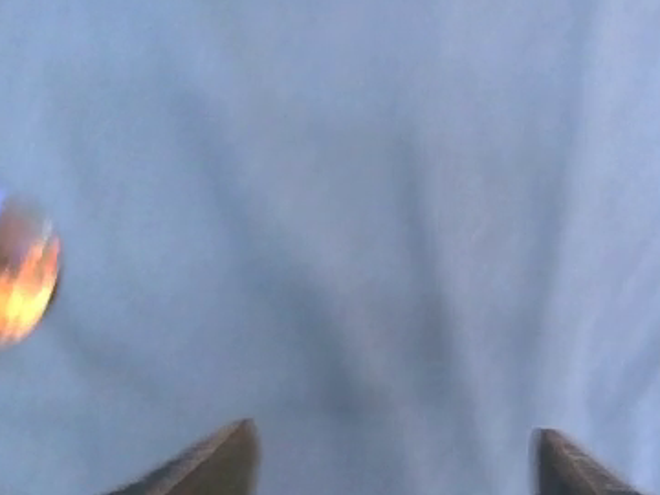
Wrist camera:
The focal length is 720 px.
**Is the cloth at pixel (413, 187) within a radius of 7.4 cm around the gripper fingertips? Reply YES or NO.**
NO.

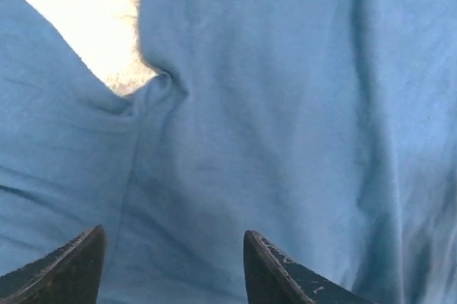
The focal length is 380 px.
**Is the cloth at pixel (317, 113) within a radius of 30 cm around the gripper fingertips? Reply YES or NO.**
YES.

